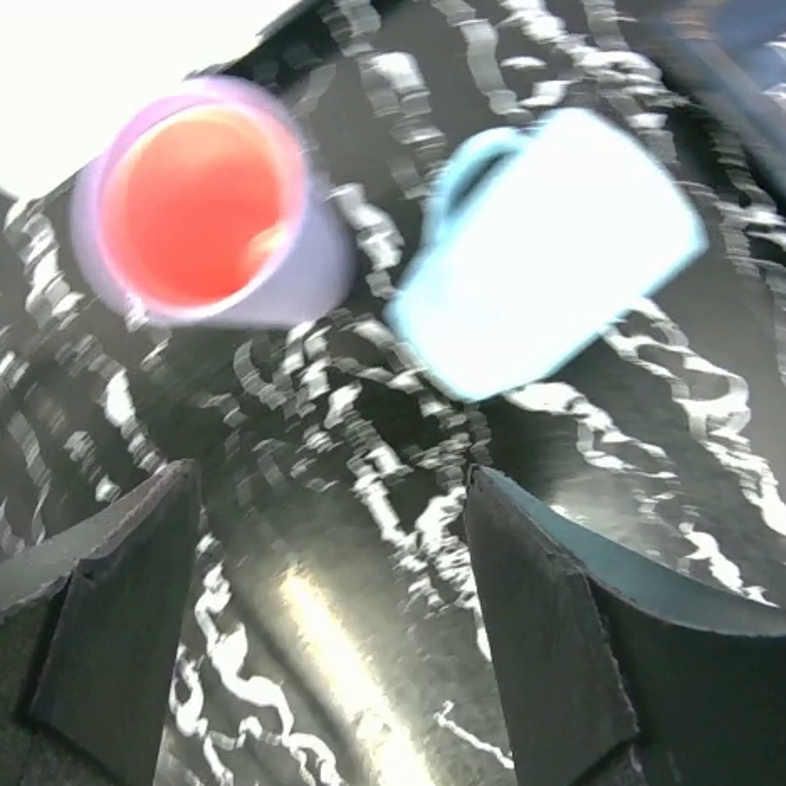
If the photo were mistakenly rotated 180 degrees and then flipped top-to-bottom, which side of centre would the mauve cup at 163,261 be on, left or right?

right

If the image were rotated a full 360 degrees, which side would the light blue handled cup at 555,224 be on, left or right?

right

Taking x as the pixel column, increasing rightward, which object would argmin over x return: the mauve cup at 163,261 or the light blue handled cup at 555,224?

the mauve cup

